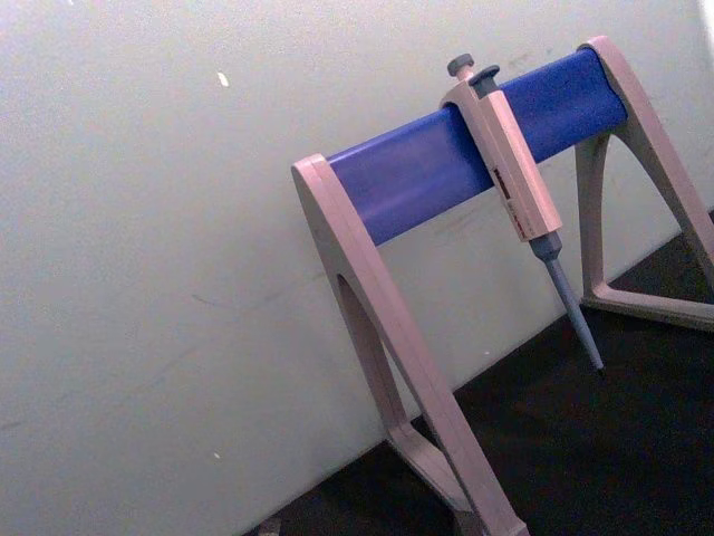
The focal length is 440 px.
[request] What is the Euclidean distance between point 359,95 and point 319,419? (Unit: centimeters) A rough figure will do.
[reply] They're about 30 centimeters apart.
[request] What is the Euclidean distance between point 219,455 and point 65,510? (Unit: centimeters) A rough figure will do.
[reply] They're about 13 centimeters apart.
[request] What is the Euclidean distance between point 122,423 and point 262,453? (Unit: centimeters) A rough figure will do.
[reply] They're about 13 centimeters apart.
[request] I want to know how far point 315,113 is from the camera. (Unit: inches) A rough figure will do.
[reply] Somewhere near 15 inches.
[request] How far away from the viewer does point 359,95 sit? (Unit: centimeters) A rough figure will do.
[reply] The camera is 39 centimeters from point 359,95.
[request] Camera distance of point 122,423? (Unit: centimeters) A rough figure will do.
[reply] It's roughly 37 centimeters from the lens.
